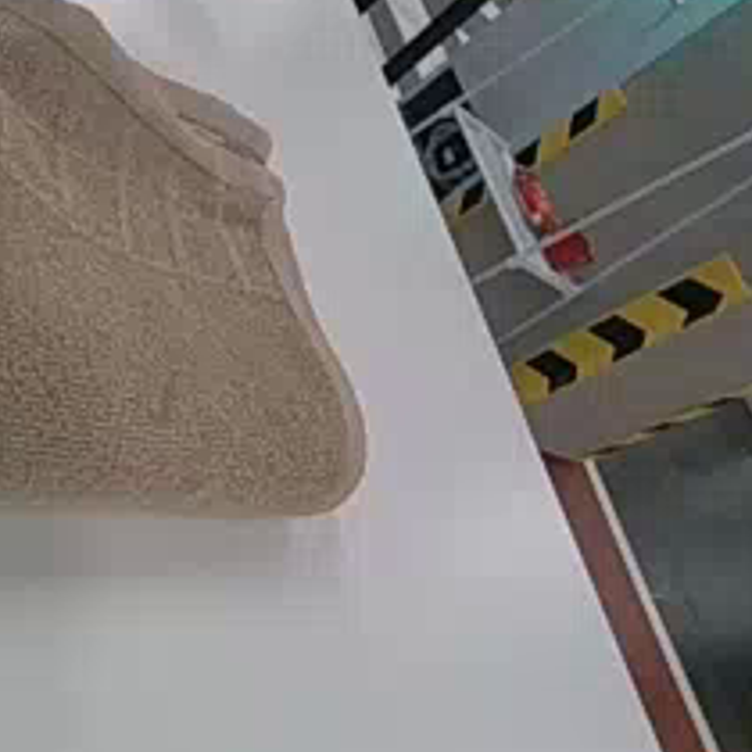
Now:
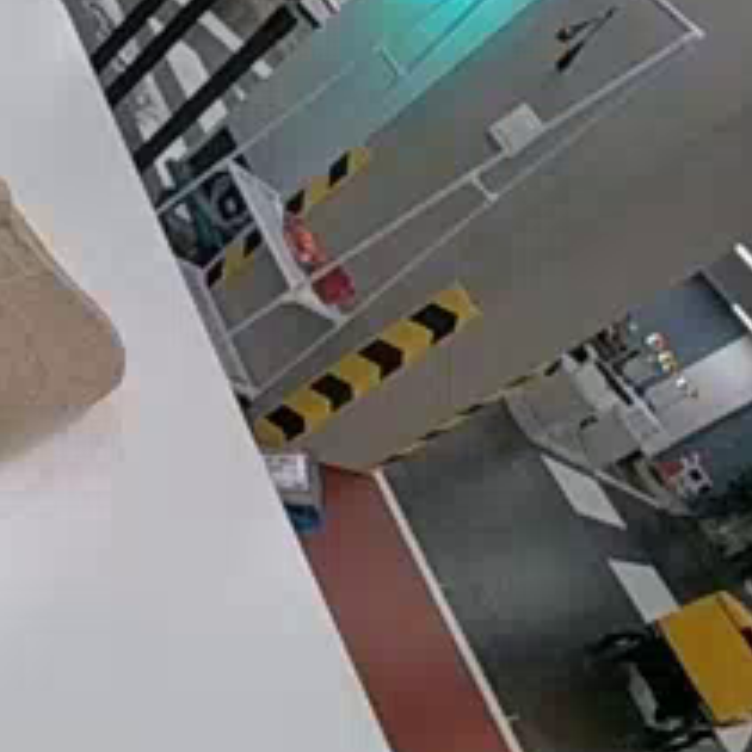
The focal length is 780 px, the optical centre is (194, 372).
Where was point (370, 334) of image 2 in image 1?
[606, 309]
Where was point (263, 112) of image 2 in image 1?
[493, 55]
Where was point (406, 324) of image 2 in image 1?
[653, 300]
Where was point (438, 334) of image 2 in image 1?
[693, 315]
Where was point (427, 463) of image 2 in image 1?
[648, 460]
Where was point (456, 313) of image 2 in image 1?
[721, 291]
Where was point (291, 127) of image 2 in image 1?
[530, 69]
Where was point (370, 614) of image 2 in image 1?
hidden
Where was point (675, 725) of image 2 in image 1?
out of view
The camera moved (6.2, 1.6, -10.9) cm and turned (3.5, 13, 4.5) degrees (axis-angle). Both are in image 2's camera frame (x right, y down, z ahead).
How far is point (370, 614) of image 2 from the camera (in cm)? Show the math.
In image 1: hidden, so can't triangulate
Depth by eye ~ 250.4 cm
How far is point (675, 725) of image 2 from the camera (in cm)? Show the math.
In image 1: out of view, so can't triangulate
Depth by eye ~ 403.8 cm
